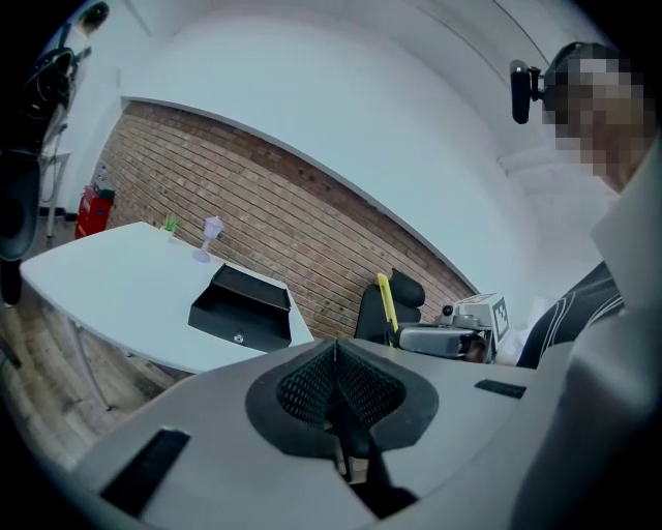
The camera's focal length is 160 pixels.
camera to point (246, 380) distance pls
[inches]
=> 2.0 in
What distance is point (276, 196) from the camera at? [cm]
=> 83.6 cm
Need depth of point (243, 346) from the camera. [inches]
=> 12.1 in
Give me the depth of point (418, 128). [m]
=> 0.779 m
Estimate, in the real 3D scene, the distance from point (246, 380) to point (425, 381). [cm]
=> 7.3 cm
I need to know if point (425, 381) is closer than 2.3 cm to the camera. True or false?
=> false
